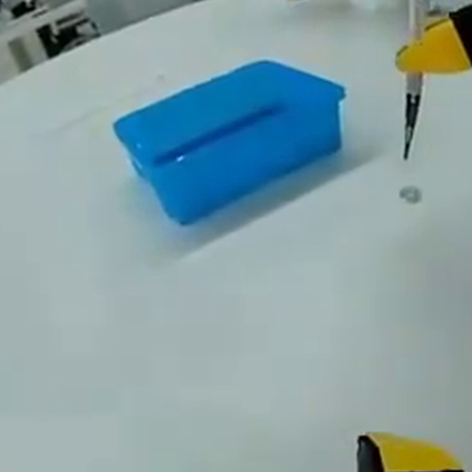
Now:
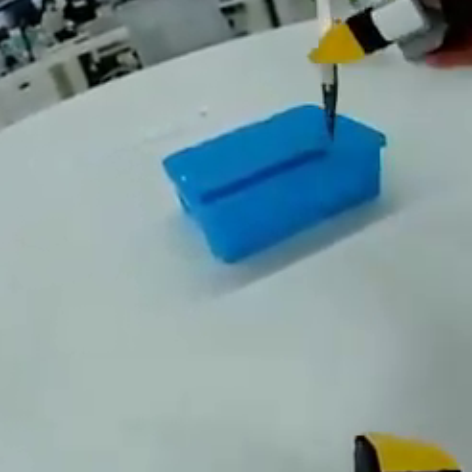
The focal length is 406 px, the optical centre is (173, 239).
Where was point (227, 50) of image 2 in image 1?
[185, 14]
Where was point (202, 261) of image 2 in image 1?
[159, 225]
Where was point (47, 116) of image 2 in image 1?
[5, 90]
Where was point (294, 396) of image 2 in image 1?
[258, 358]
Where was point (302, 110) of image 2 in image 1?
[256, 66]
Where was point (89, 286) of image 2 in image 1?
[47, 258]
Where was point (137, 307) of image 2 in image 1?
[95, 276]
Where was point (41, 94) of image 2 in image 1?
[0, 70]
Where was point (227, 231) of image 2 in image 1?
[182, 192]
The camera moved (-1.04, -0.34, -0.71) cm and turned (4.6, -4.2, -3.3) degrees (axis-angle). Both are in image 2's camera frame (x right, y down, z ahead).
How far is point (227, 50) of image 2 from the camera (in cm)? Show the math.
In image 1: (185, 14)
Lens distortion: too large to triangulate
Depth ≈ 93.6 cm
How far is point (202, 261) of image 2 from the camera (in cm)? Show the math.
In image 1: (159, 225)
Lens distortion: small
Corrected for the turn = (159, 225) rotated by (-4.6, 4.2, 3.3) degrees = (189, 258)
Parallax in x = 189 − 202 = -13 px
Pixels from centre = 189 − 173 = 16 px
Depth = (focal length × move right − pixels from centre × move ahead) ÷ parallax = (406 × (-1.04) − 16 × (-0.71)) ÷ (-13) = (-422.24 − (-11.36)) ÷ (-13) = -410.88 ÷ (-13) = 31.6 cm
